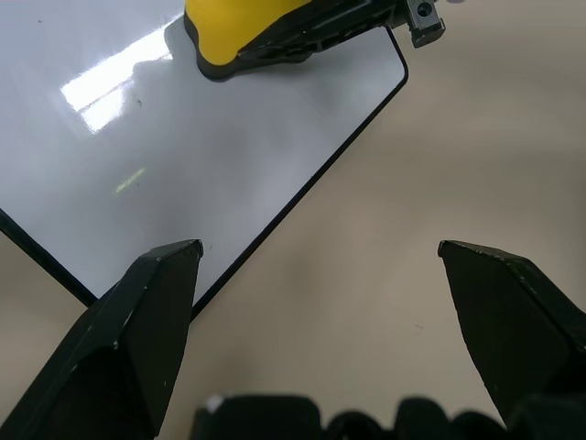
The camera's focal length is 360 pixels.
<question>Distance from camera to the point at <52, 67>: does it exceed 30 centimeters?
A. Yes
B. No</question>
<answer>B</answer>
